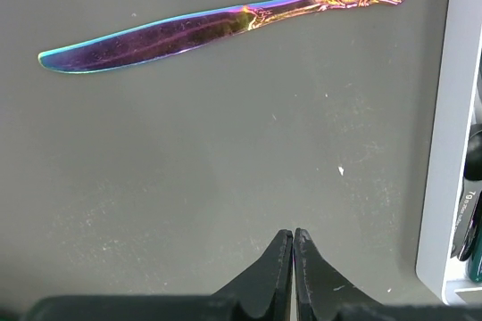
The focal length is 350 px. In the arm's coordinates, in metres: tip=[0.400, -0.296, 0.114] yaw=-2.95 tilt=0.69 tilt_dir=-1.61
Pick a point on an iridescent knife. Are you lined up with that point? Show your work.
Iridescent knife: at (170, 37)
Going straight down, the gripper lands at: (268, 195)
Error right in the picture ≈ -0.056 m
Error up in the picture ≈ 0.099 m
Picture right, in the arm's axes = (cos(yaw), sin(yaw)) = (cos(-2.95), sin(-2.95)) = (-0.982, -0.190)
Picture up, in the arm's axes = (-sin(yaw), cos(yaw)) = (0.190, -0.982)
Move = error right · picture right + error up · picture up = -0.056 · (-0.982, -0.190) + 0.099 · (0.190, -0.982) = (0.074, -0.087) m
Goal = tip + move = (0.400, -0.296) + (0.074, -0.087) = (0.474, -0.383) m
Distance to move = √(0.074² + (-0.087)²) = 0.114 m
Lined up (within 0.02 m)? 0.114 ≥ 0.02, so no
